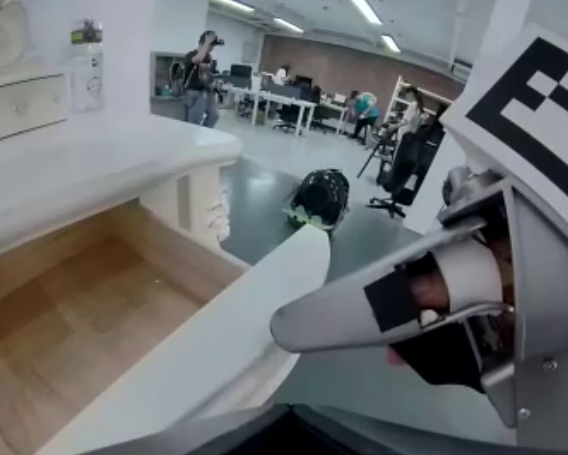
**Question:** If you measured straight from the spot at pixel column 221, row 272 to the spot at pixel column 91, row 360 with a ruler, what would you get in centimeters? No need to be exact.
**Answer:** 15 centimeters

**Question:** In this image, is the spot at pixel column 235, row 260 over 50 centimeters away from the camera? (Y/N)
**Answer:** N

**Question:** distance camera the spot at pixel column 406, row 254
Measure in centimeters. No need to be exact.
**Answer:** 9 centimeters

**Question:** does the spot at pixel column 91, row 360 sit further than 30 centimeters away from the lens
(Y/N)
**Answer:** N

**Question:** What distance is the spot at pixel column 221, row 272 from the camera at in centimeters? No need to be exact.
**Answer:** 24 centimeters

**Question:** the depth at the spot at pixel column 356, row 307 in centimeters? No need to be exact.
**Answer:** 9 centimeters

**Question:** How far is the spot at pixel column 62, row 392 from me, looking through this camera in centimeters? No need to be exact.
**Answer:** 15 centimeters

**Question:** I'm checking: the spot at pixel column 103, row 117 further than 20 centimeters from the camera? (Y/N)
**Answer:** Y

